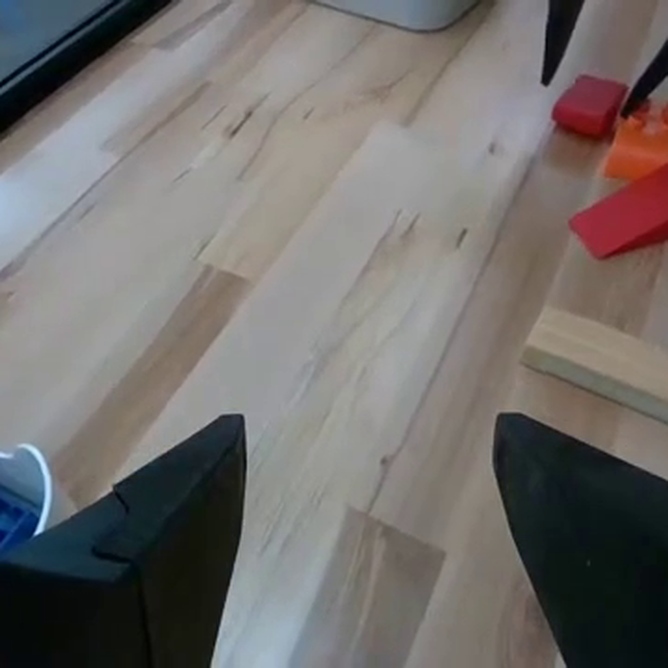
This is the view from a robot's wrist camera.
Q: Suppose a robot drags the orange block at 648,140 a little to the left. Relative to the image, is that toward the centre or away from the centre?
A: toward the centre
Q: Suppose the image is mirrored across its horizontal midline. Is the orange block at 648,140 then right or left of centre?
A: right
